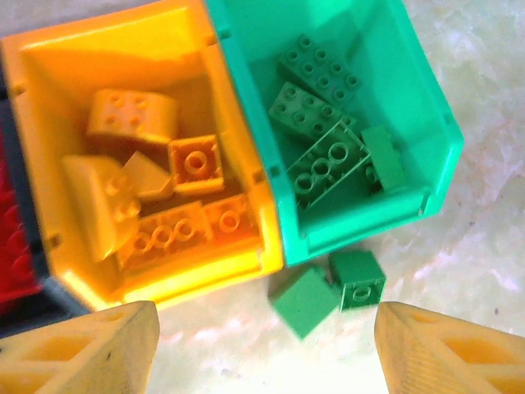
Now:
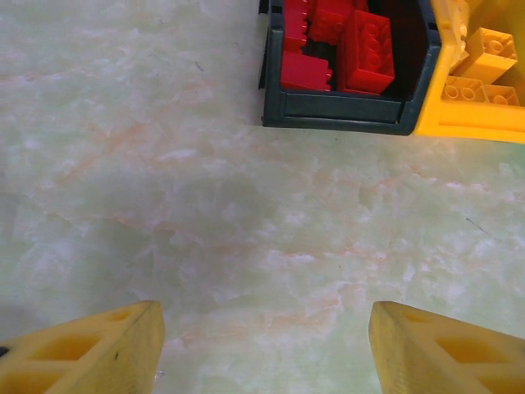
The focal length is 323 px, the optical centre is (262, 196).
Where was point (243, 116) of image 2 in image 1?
out of view
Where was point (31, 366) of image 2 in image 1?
on the gripper
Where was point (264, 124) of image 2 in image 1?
out of view
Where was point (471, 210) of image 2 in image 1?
[227, 358]
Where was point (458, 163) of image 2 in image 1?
[208, 301]
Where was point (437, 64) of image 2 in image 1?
[69, 285]
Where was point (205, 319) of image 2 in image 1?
out of view
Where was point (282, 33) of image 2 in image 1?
out of view
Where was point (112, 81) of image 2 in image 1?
out of view
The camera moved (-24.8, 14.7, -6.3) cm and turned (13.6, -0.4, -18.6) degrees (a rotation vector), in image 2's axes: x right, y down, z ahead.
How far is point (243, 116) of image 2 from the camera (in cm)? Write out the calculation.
In image 1: out of view, so can't triangulate
Estimated depth ≈ 27.3 cm
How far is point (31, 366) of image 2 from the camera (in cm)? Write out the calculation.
In image 1: it moves with the camera, so can't triangulate
Estimated depth ≈ 5.9 cm
